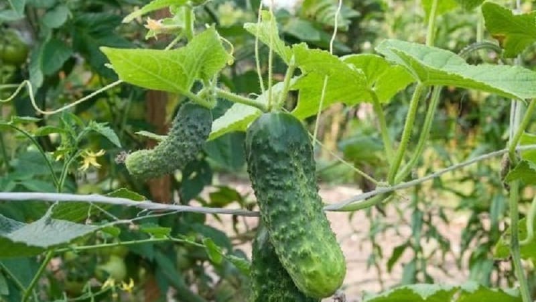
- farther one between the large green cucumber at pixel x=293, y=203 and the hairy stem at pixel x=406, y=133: The hairy stem
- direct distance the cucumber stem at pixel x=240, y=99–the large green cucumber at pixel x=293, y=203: 73 mm
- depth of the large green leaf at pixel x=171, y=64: 827 mm
